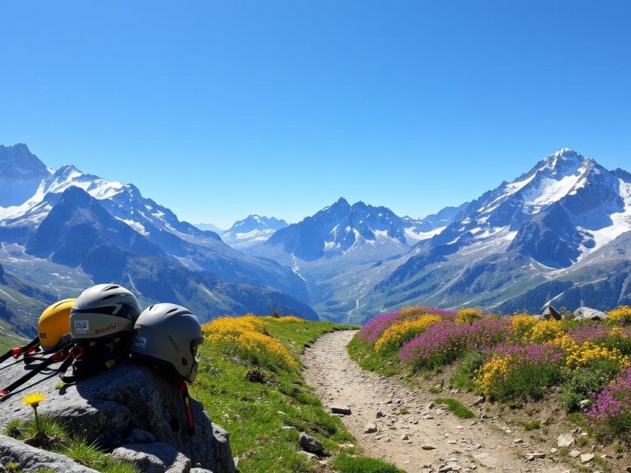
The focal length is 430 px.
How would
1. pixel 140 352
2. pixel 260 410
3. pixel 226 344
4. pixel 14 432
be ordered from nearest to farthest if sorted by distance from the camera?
pixel 14 432
pixel 140 352
pixel 260 410
pixel 226 344

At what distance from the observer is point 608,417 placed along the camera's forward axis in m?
11.8

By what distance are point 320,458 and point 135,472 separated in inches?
314

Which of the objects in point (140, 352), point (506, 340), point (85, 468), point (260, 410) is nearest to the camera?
point (85, 468)

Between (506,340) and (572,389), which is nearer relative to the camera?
(572,389)

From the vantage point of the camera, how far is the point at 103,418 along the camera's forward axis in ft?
22.2

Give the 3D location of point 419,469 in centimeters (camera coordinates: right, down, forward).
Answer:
(312, 696, 1256)

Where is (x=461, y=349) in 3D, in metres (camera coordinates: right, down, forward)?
(7.73, 6.00, 22.07)

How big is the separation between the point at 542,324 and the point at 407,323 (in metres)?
10.9

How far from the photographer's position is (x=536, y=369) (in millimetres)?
15964

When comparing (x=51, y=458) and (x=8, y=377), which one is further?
(x=8, y=377)

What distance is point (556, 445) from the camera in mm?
12503

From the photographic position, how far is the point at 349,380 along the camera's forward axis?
82.9 feet

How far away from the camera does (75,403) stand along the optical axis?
6.88 meters

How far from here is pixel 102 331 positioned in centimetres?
812

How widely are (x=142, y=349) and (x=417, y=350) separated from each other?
1912 cm

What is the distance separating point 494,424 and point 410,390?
20.9 ft

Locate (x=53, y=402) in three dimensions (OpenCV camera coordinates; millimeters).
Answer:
(-4117, 2635, 7093)

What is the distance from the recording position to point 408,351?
82.2 ft

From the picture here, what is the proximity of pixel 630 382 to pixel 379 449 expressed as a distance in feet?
26.3

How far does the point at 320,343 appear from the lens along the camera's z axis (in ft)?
132

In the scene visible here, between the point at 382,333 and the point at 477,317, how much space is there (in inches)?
291

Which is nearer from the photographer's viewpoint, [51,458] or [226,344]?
[51,458]
